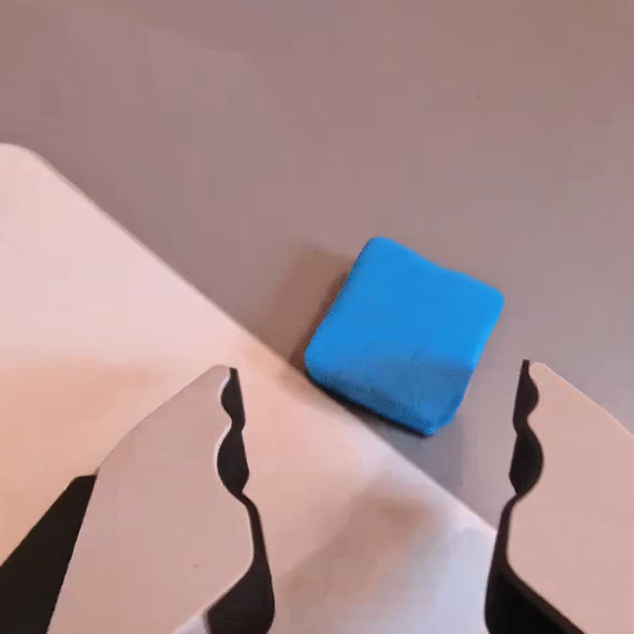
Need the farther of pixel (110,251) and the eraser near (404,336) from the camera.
pixel (110,251)
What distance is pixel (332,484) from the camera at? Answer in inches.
6.0 in
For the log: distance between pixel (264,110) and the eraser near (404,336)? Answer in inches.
4.5 in
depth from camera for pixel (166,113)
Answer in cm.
21.5 cm
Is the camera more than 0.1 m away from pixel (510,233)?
yes
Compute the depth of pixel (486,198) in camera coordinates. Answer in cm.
19.4 cm
